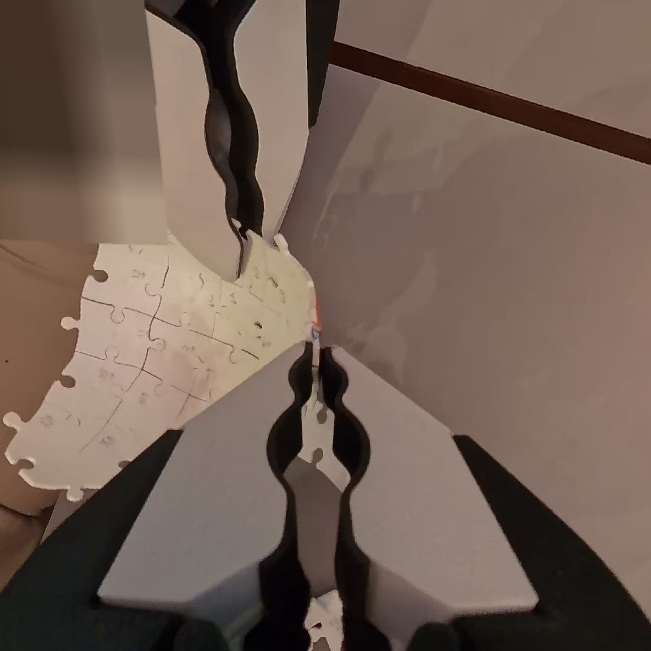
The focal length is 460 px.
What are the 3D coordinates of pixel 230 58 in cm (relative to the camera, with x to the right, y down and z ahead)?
(-2.8, -7.5, 14.4)

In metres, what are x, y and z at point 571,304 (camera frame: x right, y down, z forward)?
(0.090, -0.006, 0.173)

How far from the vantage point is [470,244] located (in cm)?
18.6

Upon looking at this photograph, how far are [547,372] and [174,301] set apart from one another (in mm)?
154

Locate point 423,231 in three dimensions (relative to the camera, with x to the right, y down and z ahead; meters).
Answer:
(0.039, -0.035, 0.192)

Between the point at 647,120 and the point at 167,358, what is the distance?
0.21m

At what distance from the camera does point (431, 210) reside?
7.55 inches

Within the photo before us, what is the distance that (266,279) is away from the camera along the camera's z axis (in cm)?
17.7

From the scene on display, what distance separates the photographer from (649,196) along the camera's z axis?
0.17m

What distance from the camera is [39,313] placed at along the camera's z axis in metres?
0.30

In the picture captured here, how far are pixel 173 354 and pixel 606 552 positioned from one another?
188 millimetres

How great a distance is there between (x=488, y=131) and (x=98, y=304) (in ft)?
0.57

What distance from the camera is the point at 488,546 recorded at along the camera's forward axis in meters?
0.07

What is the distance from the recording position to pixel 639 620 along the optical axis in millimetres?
58

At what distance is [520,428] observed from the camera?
17.1 centimetres

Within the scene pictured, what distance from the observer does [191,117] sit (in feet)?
0.47
